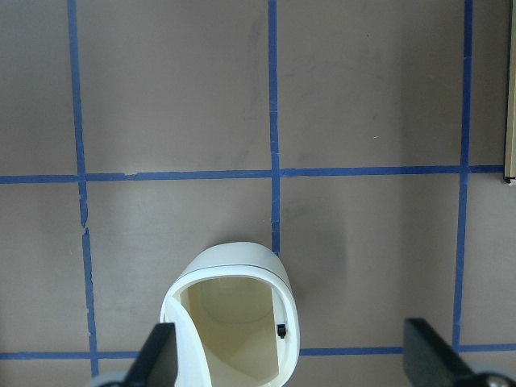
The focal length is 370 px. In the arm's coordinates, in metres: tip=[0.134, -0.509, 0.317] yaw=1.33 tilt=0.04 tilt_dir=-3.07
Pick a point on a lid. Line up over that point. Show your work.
Lid: pixel (192, 364)
Where the gripper would land: (273, 226)
Error right in the image ≈ -0.080 m
Error up in the image ≈ -0.108 m
Image right, in the arm's axes = (cos(yaw), sin(yaw)) = (cos(1.33), sin(1.33)) = (0.238, 0.971)
Image up, in the arm's axes = (-sin(yaw), cos(yaw)) = (-0.971, 0.238)
Move = error right * image right + error up * image up = -0.080 * (0.238, 0.971) + (-0.108) * (-0.971, 0.238) = (0.086, -0.103) m
Target = tip + move = (0.134, -0.509) + (0.086, -0.103) = (0.220, -0.612) m
Length of the move = sqrt(0.086^2 + (-0.103)^2) = 0.134 m
Lined up before the move (within 0.02 m)? 0.134 >= 0.02, so no
